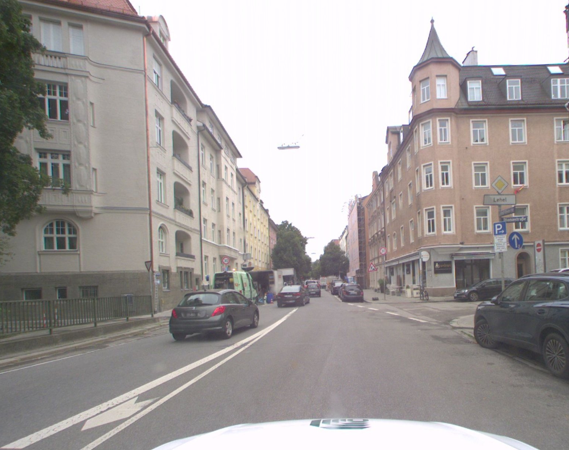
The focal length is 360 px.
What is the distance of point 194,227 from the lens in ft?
109

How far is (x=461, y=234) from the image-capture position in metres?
26.0

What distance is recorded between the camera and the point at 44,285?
22871 millimetres

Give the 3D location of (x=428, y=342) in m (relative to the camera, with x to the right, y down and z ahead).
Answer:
(3.65, 2.91, 8.37)

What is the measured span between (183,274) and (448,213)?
21185 mm

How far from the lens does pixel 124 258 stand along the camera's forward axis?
2404 cm

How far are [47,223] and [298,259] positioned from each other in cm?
5412

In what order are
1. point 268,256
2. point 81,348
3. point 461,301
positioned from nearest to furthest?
point 81,348
point 461,301
point 268,256

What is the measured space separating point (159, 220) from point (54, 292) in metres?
7.44

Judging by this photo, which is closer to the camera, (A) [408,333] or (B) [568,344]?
(B) [568,344]

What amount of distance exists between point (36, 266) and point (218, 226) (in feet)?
63.8

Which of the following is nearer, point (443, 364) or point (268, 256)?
point (443, 364)

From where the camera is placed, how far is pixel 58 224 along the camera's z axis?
2391cm

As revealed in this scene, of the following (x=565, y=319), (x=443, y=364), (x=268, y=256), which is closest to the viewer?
(x=565, y=319)

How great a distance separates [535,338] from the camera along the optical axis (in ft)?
18.0

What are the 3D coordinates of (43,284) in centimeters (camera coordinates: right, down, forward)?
(-1385, 359, 2289)

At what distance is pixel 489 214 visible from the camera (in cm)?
2612

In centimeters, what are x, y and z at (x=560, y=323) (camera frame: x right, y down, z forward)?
(424, 146, 483)

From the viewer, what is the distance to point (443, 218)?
26073 millimetres

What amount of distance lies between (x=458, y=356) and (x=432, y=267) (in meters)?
20.8

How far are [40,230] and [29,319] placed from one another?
15201 millimetres

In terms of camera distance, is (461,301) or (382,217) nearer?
(461,301)

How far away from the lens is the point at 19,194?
12.1 m
